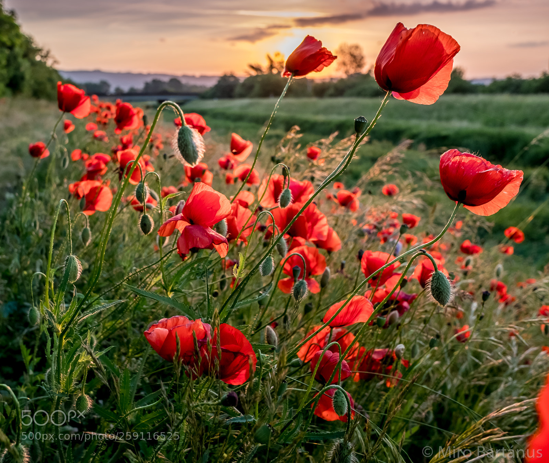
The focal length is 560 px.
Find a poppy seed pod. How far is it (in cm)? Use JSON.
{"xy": [188, 146], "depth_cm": 27.7}
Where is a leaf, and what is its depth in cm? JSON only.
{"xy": [165, 300], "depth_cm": 27.6}
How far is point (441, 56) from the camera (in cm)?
26.6
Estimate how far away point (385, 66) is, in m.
0.27
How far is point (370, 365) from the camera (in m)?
0.38
